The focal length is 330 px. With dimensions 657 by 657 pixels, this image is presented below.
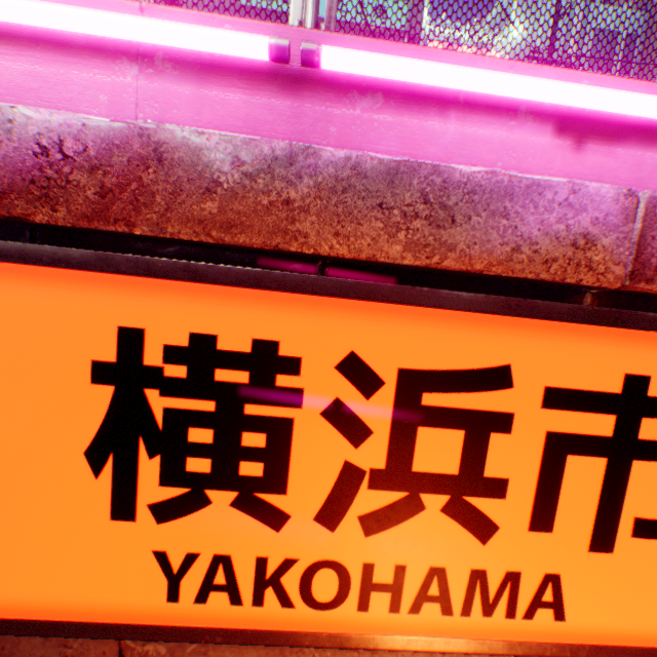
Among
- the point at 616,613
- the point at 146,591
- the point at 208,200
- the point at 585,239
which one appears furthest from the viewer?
the point at 616,613

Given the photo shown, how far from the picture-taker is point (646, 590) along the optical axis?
5.10ft

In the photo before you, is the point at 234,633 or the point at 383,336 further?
the point at 234,633

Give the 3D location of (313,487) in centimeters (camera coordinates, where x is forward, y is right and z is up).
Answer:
(141, -6, -68)

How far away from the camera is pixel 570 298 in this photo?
1.49 meters

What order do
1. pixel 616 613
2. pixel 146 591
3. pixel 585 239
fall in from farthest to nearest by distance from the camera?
pixel 616 613, pixel 146 591, pixel 585 239

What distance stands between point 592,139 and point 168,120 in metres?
2.23

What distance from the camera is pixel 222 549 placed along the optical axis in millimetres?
1426

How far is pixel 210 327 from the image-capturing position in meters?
1.32

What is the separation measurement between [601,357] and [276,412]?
1406 millimetres

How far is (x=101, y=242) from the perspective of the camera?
1363 millimetres

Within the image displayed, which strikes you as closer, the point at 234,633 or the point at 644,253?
the point at 644,253

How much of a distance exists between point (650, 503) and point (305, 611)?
1647 mm

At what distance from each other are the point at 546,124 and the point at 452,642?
8.60 ft

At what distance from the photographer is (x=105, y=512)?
4.53ft

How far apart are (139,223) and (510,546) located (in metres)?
2.07

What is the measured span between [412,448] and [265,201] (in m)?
1.17

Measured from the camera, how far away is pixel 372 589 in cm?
148

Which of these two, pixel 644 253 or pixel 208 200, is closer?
pixel 208 200

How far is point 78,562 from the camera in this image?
4.59 ft

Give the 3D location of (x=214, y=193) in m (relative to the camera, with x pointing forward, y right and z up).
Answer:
(1.21, -0.42, 0.50)

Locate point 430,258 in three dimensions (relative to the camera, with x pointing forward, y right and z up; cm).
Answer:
(127, 40, 27)

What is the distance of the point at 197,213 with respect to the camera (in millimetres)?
1210
